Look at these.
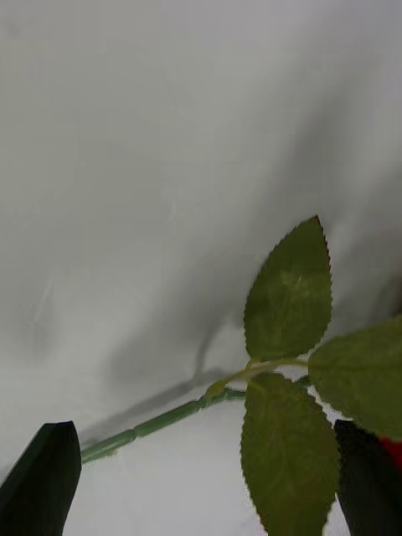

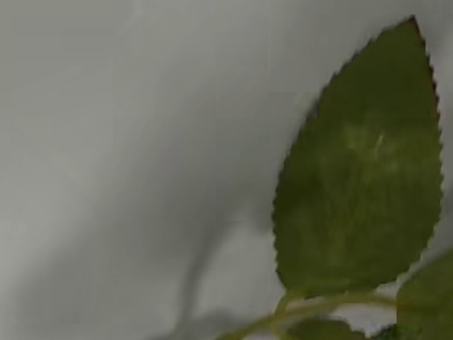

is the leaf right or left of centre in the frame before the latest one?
right
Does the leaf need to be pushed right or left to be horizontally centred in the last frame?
left
